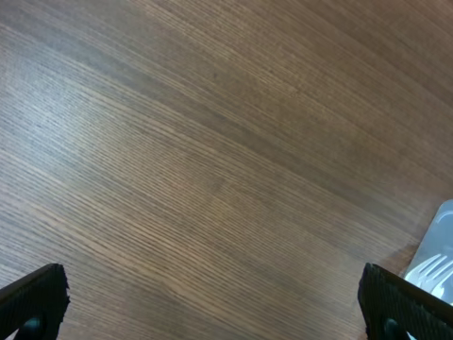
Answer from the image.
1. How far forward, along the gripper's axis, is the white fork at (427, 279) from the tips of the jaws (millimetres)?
Approximately 146 millimetres.
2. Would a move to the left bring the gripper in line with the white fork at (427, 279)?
No.
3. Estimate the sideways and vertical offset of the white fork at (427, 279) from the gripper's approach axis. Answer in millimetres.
Right 204 millimetres, down 149 millimetres.
